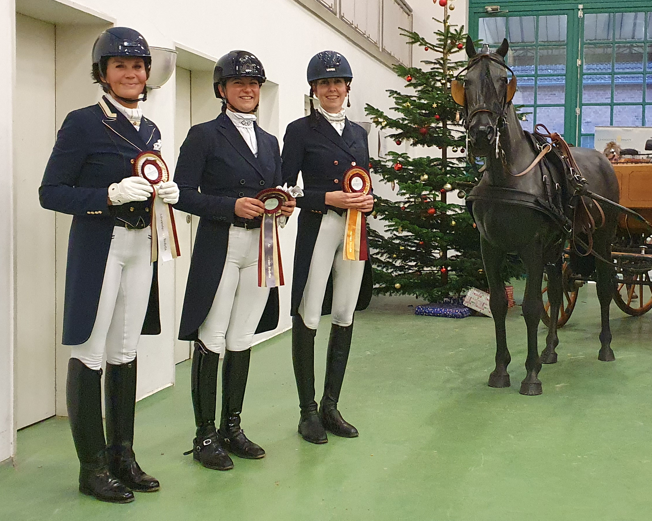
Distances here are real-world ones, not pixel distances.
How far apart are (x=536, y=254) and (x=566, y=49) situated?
7912 mm

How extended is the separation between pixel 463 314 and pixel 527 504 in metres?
4.61

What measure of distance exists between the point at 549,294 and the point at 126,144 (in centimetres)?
368

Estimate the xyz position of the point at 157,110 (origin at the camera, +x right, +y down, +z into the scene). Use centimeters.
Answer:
(-99, -88, 429)

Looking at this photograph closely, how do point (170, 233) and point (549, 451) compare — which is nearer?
point (170, 233)

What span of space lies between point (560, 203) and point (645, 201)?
5.58ft

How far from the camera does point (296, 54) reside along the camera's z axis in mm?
6672

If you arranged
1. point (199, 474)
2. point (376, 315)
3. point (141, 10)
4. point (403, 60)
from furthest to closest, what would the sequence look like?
1. point (403, 60)
2. point (376, 315)
3. point (141, 10)
4. point (199, 474)

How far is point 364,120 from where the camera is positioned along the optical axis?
9.15m

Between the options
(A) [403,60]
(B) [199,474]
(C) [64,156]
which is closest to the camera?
(C) [64,156]

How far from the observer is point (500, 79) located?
4031mm

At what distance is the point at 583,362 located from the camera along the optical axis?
5277 millimetres

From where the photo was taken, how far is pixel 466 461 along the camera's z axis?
3283 millimetres

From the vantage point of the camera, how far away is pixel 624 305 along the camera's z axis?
6.91 meters

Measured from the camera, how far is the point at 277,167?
10.7 feet

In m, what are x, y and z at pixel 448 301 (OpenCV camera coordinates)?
(1.30, 0.43, 7.73)

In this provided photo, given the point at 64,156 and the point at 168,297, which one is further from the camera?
the point at 168,297

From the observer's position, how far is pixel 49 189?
8.48 ft

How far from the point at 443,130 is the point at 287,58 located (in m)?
1.99

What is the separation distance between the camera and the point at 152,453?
10.9 ft

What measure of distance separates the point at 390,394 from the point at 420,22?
926 centimetres

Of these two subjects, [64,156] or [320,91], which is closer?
[64,156]

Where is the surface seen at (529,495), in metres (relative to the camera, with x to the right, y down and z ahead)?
(0.80, 0.93, 2.88)
